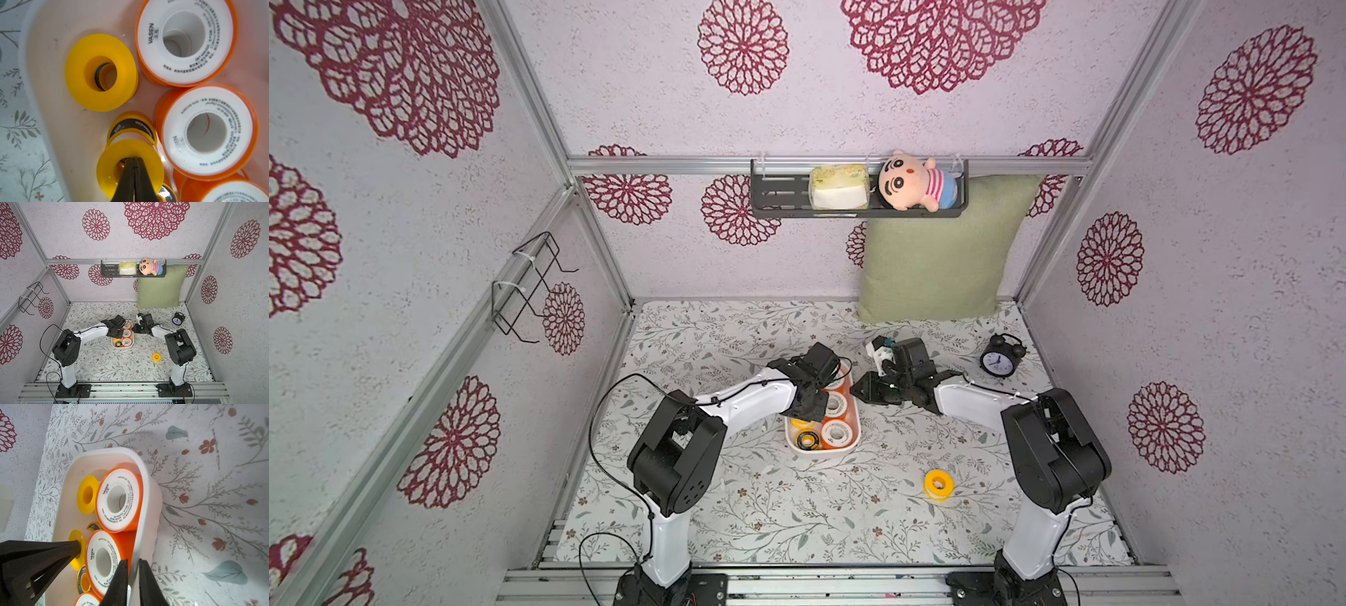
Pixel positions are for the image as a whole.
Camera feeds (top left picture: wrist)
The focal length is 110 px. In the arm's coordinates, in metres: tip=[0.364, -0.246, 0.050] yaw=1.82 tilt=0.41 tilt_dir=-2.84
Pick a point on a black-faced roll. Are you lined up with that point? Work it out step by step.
Black-faced roll: pixel (131, 123)
Spot straight below the gripper: (137, 164)
Gap right in the picture ≈ -0.005 m
Gap up in the picture ≈ 0.027 m
Picture right, in the arm's axes = (cos(yaw), sin(yaw)) = (cos(1.82), sin(1.82)) = (-0.247, 0.969)
Picture up, in the arm's axes = (-sin(yaw), cos(yaw)) = (-0.969, -0.247)
Move = gap right × picture right + gap up × picture up = -0.005 × (-0.247, 0.969) + 0.027 × (-0.969, -0.247) = (-0.025, -0.012) m
New position = tip + move = (0.364, -0.246) + (-0.025, -0.012) = (0.339, -0.258) m
Distance to move = √((-0.025)² + (-0.012)²) = 0.028 m
Lined up (within 0.02 m)? 0.028 ≥ 0.02, so no
